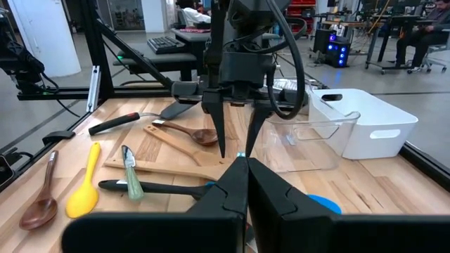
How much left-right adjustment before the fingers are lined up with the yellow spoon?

Left 22.7 centimetres

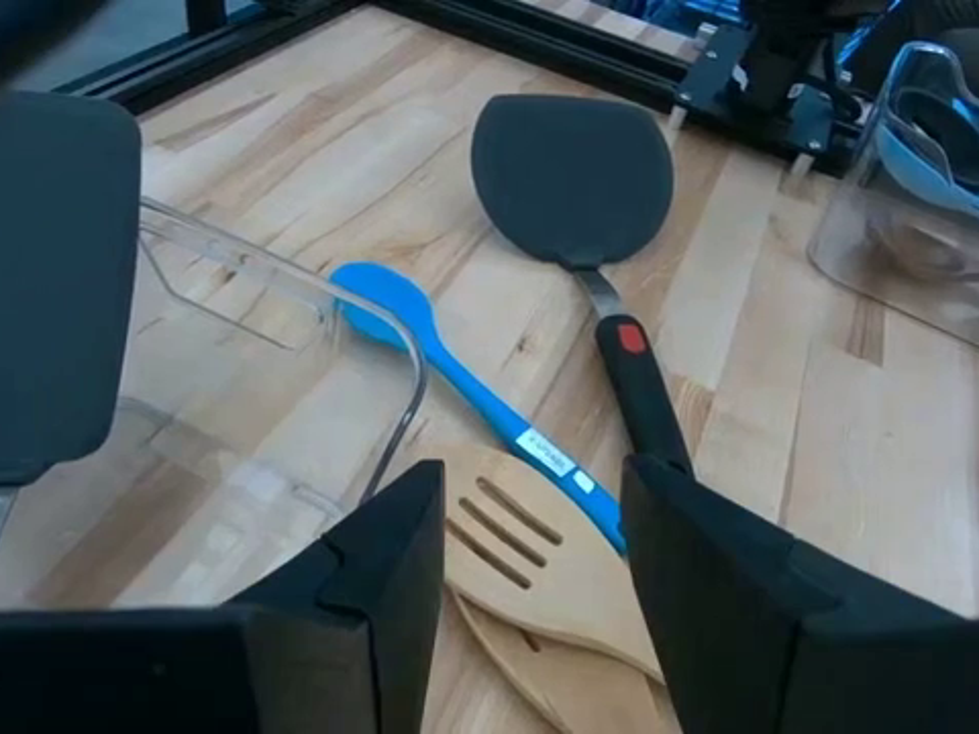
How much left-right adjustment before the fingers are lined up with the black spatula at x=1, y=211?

Left 15.9 centimetres

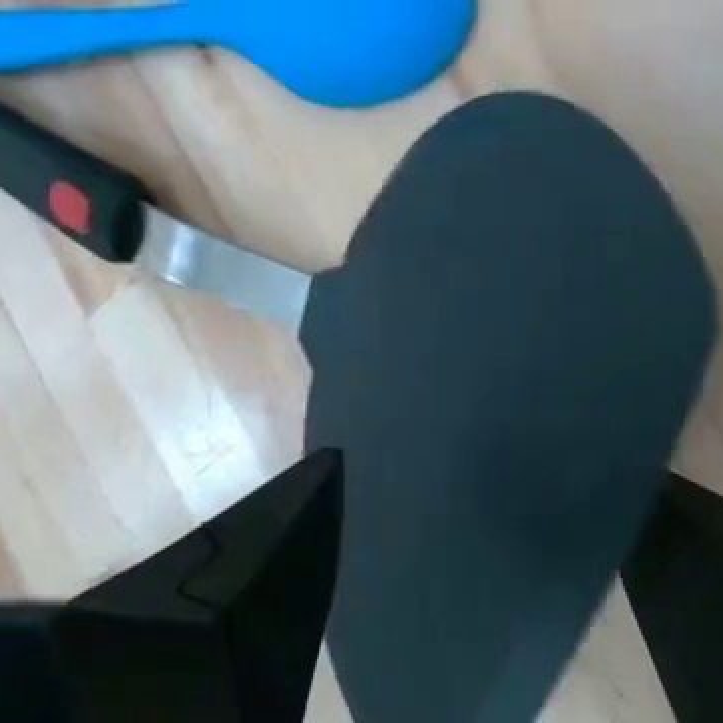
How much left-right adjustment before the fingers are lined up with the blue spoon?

Left 2.5 centimetres

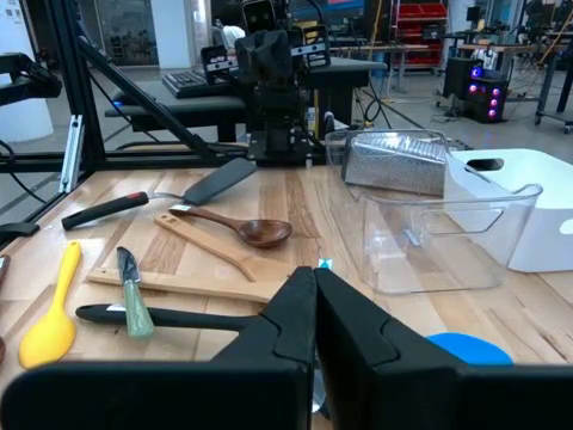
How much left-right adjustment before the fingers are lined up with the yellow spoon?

Left 20.9 centimetres

